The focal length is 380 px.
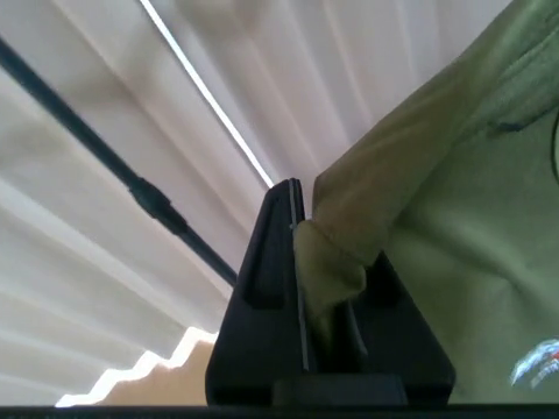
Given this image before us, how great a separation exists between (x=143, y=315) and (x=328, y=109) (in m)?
0.68

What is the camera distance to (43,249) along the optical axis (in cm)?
72.7

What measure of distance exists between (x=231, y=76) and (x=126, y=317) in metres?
0.67

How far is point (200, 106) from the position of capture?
25.30 inches

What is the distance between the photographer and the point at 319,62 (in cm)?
66.5

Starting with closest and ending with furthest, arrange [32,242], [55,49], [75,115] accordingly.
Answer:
[75,115]
[55,49]
[32,242]

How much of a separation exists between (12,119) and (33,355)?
2.167ft

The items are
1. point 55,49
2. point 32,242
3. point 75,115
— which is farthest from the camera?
point 32,242

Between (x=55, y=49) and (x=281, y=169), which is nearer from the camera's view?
(x=55, y=49)

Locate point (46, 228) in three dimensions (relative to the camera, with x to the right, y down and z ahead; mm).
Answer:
(-434, 36, 703)

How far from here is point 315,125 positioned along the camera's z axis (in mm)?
750

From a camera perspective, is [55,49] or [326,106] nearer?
[55,49]

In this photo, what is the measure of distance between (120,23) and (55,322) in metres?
0.71

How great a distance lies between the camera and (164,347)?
1.11m

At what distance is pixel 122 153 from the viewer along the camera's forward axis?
2.205 ft

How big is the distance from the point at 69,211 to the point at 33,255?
0.413 ft

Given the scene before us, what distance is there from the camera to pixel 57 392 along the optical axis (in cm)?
108.9

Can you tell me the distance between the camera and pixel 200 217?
830mm

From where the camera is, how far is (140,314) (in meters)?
0.96

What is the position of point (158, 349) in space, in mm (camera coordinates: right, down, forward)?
(-353, 412, 1112)

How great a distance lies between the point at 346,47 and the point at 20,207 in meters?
0.63

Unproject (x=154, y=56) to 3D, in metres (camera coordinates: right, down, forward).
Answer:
(-0.185, -0.227, 0.560)

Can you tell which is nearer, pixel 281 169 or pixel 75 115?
pixel 75 115
